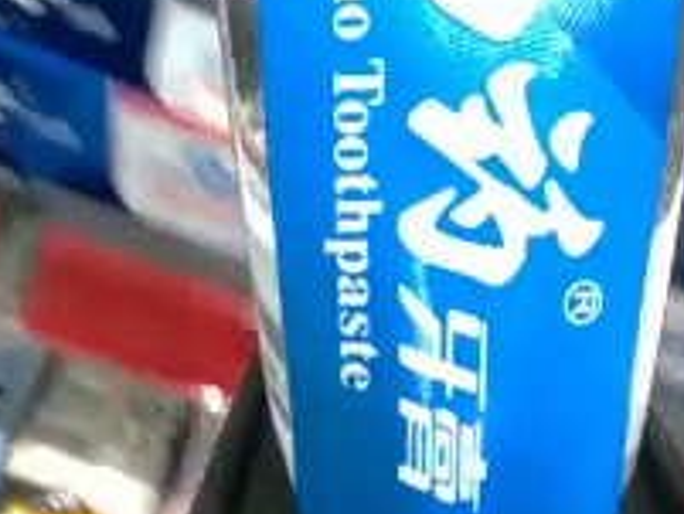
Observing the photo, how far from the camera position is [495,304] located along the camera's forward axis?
0.076 meters

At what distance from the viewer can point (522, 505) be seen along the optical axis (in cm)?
8.1

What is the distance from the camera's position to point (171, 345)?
34.5 cm

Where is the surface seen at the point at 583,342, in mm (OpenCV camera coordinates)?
(16, 6, 76)

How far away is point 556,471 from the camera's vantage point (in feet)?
0.262

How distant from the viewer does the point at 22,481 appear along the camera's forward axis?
0.685 meters

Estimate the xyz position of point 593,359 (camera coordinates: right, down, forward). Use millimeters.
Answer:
(17, 7, 77)

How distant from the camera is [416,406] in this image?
79 millimetres

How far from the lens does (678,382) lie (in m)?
0.347

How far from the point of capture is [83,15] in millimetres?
312

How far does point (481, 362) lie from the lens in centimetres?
7.7
